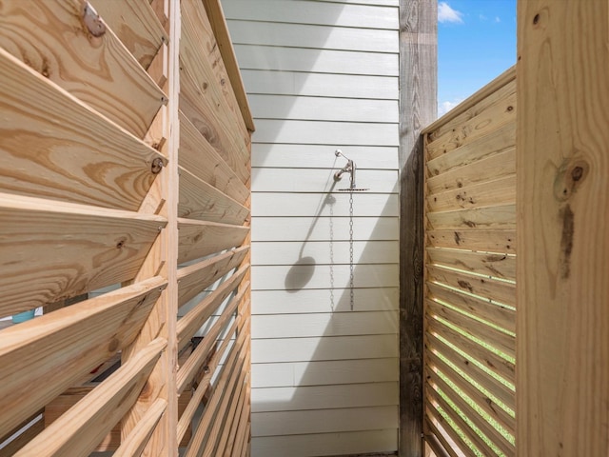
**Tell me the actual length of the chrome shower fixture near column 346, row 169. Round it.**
0.3 m

